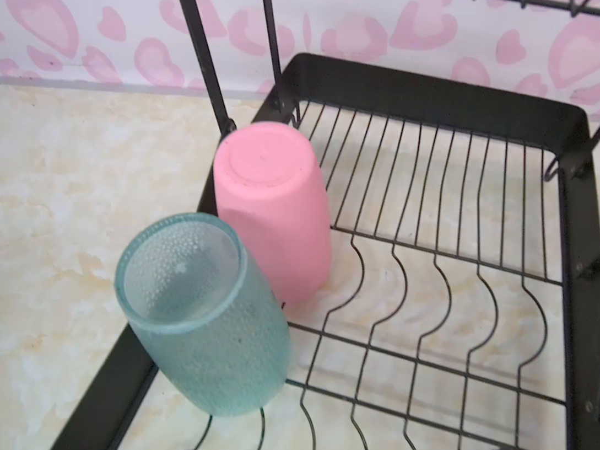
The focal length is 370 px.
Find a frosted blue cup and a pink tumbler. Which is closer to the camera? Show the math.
Frosted blue cup: at (195, 296), depth ≈ 16.0 cm
Pink tumbler: at (272, 200), depth ≈ 20.4 cm
Depths: 16.0 < 20.4
Answer: frosted blue cup
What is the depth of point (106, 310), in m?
0.305
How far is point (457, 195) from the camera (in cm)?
36.4
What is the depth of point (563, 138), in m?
0.353
